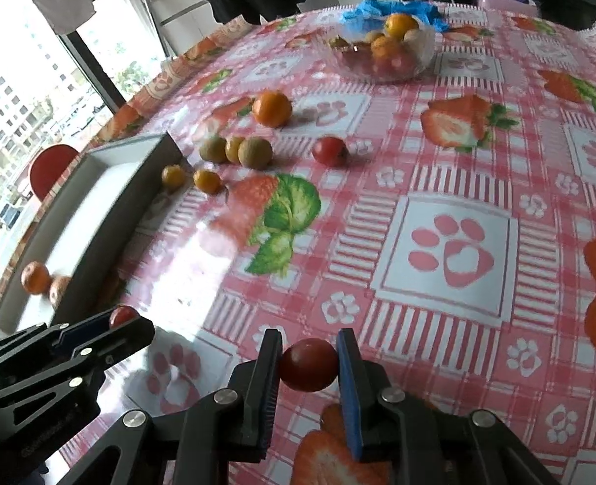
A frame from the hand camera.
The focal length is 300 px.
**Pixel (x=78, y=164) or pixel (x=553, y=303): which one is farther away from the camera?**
pixel (x=78, y=164)

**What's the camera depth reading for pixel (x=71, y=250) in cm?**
28.2

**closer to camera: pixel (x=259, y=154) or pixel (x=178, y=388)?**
pixel (x=178, y=388)

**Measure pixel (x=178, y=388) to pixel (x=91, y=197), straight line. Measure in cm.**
31.6

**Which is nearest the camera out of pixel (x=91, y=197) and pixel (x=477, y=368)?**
pixel (x=477, y=368)

